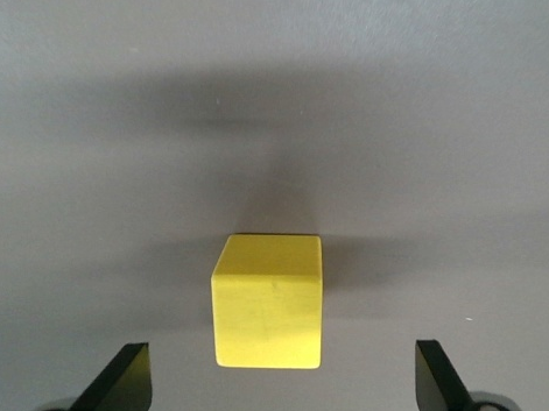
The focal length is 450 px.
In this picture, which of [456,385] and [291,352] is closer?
[456,385]

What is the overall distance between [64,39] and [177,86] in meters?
0.059

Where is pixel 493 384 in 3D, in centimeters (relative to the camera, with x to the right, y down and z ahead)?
(13.3, 10.9, 26.7)

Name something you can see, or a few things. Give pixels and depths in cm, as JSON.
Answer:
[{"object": "block", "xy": [267, 299], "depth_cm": 20.6}]

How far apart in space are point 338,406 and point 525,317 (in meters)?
0.125

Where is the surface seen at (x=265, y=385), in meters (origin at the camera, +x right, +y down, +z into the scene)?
(-0.005, 0.112, 0.285)

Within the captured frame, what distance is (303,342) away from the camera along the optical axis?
0.689 ft

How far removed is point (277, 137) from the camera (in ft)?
0.754

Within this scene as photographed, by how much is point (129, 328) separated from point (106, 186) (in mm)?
89

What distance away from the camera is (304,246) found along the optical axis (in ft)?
0.761

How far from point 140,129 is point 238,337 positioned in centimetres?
11.5

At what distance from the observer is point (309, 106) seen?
0.222m

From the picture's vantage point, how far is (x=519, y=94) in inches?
8.20

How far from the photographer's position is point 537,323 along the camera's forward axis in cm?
25.0

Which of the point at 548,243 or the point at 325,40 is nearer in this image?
the point at 325,40

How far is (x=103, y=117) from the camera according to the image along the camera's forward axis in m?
0.236

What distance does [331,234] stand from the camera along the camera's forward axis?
24.5cm

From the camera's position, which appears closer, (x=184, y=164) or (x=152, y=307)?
(x=184, y=164)
